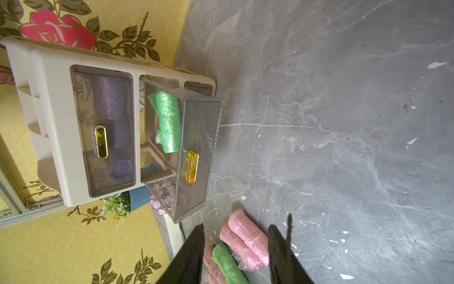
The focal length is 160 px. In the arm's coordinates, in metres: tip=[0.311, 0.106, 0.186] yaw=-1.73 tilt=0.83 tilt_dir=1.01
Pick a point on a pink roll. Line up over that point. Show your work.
Pink roll: at (242, 226)
Going straight down, the gripper lands at: (325, 166)
Error right in the picture: about -0.125 m
Error up in the picture: about -0.137 m
Picture right, in the arm's axes = (cos(yaw), sin(yaw)) = (cos(-1.73), sin(-1.73)) = (-0.159, -0.987)
Picture up, in the arm's axes = (-sin(yaw), cos(yaw)) = (0.987, -0.159)
Move = error right * picture right + error up * picture up = -0.125 * (-0.159, -0.987) + (-0.137) * (0.987, -0.159) = (-0.115, 0.145) m
Target = tip + move = (0.311, 0.106) + (-0.115, 0.145) = (0.196, 0.251) m
Length of the move = sqrt((-0.115)^2 + 0.145^2) = 0.185 m
Lined up before the move (within 0.02 m)? 0.185 >= 0.02, so no
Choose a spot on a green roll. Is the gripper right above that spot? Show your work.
Green roll: at (223, 257)
Going straight down, the gripper lands at: (325, 166)
Error right in the picture: about -0.184 m
Error up in the picture: about -0.245 m
Picture right, in the arm's axes = (cos(yaw), sin(yaw)) = (cos(-1.73), sin(-1.73)) = (-0.159, -0.987)
Picture up, in the arm's axes = (-sin(yaw), cos(yaw)) = (0.987, -0.159)
Move = error right * picture right + error up * picture up = -0.184 * (-0.159, -0.987) + (-0.245) * (0.987, -0.159) = (-0.213, 0.221) m
Target = tip + move = (0.311, 0.106) + (-0.213, 0.221) = (0.098, 0.327) m
Length of the move = sqrt((-0.213)^2 + 0.221^2) = 0.307 m
Lined up (within 0.02 m)? 0.307 >= 0.02, so no
